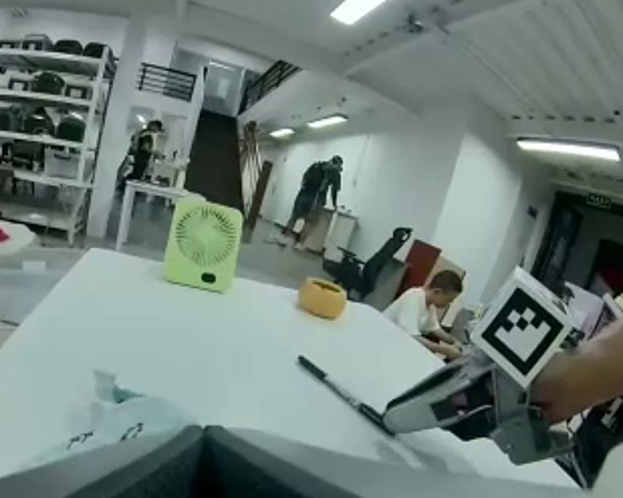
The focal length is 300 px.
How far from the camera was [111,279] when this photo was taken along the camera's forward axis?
405 mm

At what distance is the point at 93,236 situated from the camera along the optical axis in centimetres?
276.7

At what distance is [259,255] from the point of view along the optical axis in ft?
14.122

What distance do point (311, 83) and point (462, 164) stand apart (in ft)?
8.429

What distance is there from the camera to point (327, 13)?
2.760 meters

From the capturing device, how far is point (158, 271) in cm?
51.4

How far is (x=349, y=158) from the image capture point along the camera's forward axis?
5521 mm

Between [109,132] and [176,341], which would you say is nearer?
[176,341]

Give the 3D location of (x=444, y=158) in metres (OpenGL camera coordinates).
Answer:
(1.615, 1.072, -3.761)

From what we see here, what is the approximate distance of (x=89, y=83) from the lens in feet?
7.428

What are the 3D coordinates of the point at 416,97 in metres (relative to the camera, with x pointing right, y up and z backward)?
(1.500, 2.023, -4.174)

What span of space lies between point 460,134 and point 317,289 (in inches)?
147.04

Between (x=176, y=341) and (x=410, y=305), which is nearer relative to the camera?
(x=176, y=341)

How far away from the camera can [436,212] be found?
3720 mm

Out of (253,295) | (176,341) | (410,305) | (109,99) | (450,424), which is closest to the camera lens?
(450,424)

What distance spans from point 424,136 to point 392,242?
1.670 m

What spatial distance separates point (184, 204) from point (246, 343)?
290 mm

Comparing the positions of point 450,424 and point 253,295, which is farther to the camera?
point 253,295

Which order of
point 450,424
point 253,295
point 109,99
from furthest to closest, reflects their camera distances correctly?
point 109,99 → point 253,295 → point 450,424

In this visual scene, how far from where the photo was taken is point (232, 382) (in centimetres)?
29.5

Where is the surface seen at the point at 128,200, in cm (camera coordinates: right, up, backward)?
(-165.4, 49.8, -246.4)

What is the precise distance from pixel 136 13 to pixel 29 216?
8.142ft

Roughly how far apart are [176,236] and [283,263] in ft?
12.746
